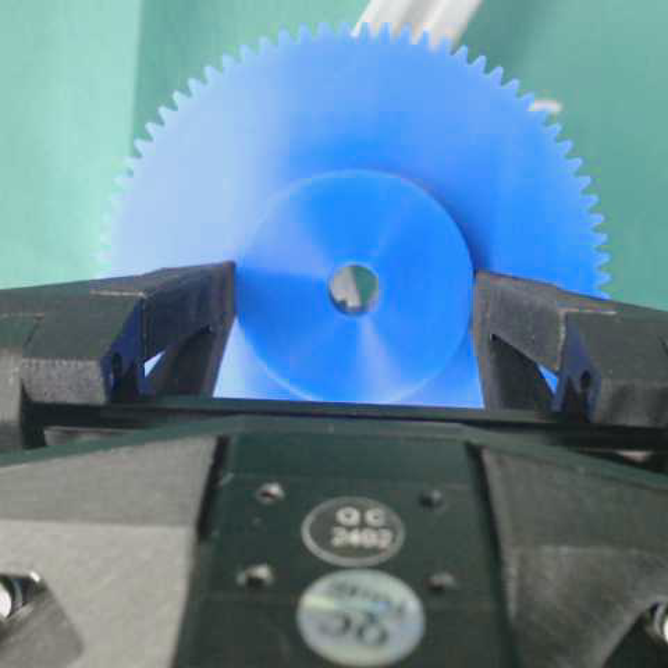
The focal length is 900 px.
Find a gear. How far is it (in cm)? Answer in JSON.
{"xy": [336, 149], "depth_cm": 17.6}
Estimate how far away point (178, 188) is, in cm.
17.8
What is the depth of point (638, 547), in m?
0.086
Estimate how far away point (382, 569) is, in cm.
7.9
